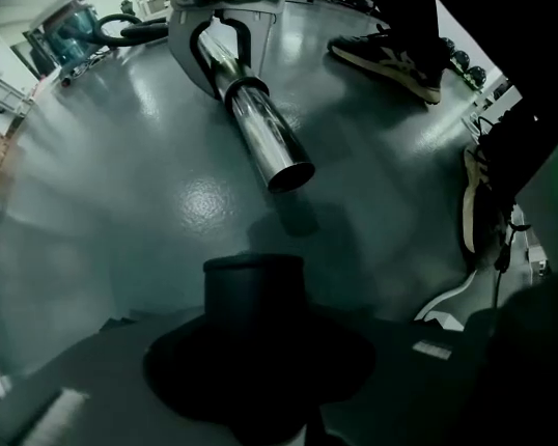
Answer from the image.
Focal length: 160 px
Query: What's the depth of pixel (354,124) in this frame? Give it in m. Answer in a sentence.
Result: The distance from the camera to pixel (354,124) comes out to 0.188 m.
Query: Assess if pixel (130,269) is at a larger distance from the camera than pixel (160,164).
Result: no
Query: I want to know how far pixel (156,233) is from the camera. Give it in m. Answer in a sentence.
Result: The depth of pixel (156,233) is 0.121 m.
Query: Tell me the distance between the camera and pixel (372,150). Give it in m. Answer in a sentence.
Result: Pixel (372,150) sits 0.182 m from the camera.
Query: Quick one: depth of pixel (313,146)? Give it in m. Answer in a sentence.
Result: Along the camera's viewing axis, pixel (313,146) is 0.168 m out.
